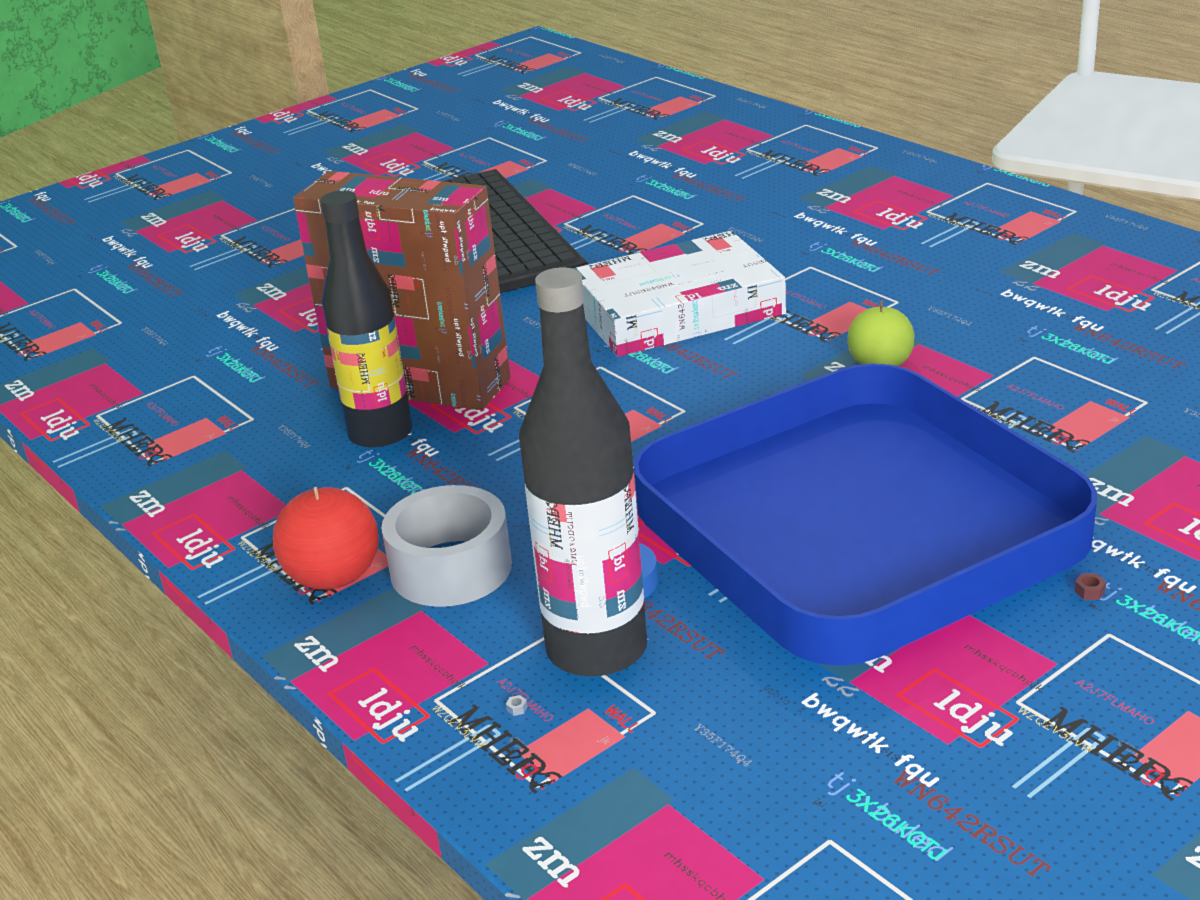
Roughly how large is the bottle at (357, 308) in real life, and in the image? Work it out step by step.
True span: about 23.6 cm
Opposite edges: (337, 191), (381, 446)
Apparent span = sqrt((381 - 337)^2 + (446 - 191)^2) = 259 px
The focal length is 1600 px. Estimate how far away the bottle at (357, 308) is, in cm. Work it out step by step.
Distance from the camera = focal length * true span / apparent span = 1600 * 23.6 / 259 = 145.8 cm
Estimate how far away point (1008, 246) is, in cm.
169.2
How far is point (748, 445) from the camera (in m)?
1.397
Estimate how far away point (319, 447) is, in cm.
145.8
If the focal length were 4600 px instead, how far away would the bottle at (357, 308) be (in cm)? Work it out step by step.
Distance from the camera = focal length * true span / apparent span = 4600 * 23.6 / 259 = 419.2 cm
